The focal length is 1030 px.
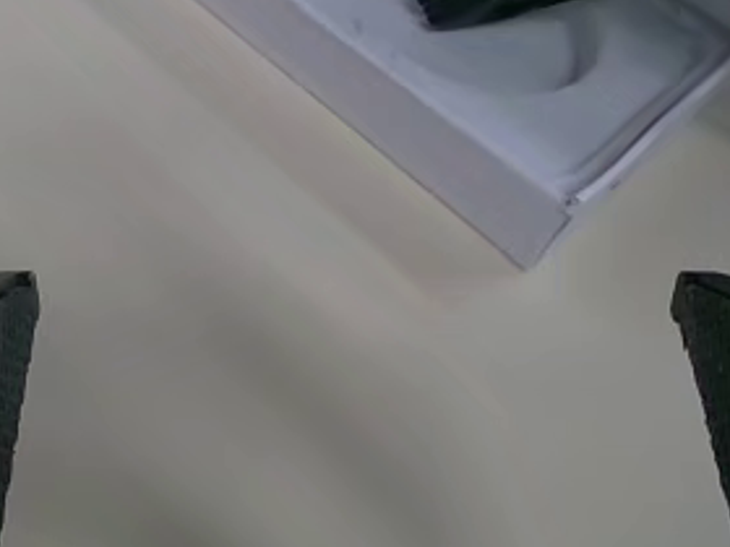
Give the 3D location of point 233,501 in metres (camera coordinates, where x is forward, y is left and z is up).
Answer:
(0.162, 0.021, -0.036)

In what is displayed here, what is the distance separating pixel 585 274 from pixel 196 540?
0.321 feet

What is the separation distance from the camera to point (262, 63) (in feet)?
0.735

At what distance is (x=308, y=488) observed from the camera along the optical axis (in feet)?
0.549

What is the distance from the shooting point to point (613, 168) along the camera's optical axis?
21.6cm

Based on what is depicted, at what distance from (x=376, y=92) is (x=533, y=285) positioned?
1.96 inches

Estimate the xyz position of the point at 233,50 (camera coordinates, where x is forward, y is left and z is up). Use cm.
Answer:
(22.4, 2.9, 4.9)

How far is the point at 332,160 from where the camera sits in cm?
21.3

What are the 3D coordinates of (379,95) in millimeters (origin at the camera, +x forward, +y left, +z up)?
(211, -3, 37)

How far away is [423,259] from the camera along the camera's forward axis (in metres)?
0.203

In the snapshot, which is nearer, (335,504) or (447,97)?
(335,504)

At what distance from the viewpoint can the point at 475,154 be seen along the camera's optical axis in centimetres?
20.3

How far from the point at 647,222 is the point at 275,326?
0.088 metres

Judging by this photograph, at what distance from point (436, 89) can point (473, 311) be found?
5.6 cm

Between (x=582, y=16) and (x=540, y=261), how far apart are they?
7.6 cm

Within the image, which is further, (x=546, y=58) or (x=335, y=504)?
(x=546, y=58)

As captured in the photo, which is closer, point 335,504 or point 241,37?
point 335,504

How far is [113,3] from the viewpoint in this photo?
223mm

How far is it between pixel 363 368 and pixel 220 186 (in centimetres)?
4.7

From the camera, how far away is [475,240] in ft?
0.689

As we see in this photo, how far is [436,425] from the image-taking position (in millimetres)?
182
